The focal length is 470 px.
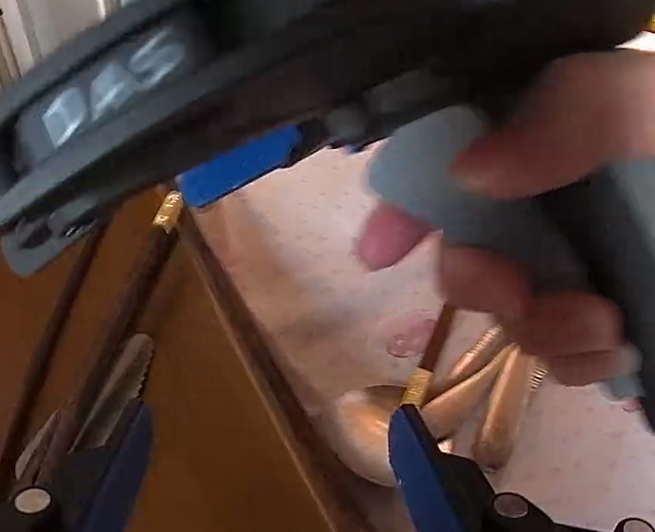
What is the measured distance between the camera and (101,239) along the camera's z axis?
0.232m

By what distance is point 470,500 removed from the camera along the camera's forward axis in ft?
0.257

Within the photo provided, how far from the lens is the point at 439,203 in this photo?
0.104 metres

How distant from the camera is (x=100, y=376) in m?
0.170

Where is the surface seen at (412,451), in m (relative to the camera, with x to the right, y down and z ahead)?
(0.020, 0.040, 0.098)

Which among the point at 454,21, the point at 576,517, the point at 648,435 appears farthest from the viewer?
the point at 648,435

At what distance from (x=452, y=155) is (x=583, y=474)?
14.2cm

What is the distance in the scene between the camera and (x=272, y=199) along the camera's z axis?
0.268 m

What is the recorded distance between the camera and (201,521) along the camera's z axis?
0.136m

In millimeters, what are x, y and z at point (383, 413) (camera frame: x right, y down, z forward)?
(20, 51, 159)

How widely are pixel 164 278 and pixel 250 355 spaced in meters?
0.074

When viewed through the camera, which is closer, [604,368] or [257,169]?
[604,368]

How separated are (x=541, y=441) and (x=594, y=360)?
8.9 cm

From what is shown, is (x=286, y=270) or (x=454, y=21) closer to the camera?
(x=454, y=21)

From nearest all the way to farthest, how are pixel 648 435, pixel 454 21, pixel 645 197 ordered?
pixel 454 21 → pixel 645 197 → pixel 648 435

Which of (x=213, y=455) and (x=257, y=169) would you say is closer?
(x=213, y=455)

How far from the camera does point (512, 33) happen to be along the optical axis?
6.2 cm

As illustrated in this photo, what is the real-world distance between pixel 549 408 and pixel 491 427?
0.030 metres

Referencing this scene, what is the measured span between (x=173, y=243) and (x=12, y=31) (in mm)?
1367

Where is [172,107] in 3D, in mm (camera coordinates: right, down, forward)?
(-19, -20, 55)

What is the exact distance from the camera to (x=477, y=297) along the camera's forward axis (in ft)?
0.342

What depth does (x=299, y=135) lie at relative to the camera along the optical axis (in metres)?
0.172

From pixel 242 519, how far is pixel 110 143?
0.130 meters
